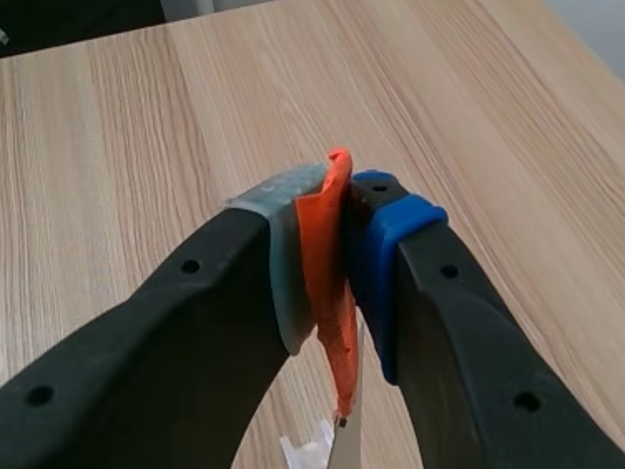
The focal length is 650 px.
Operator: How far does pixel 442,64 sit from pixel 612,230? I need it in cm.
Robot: 23.7
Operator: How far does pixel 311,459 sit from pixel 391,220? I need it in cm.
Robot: 33.4
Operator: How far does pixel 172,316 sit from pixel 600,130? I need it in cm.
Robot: 55.9
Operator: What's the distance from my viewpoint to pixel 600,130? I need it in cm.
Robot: 55.7
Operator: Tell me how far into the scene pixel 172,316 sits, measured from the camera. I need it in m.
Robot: 0.082
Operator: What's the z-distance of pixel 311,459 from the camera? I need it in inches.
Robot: 15.9
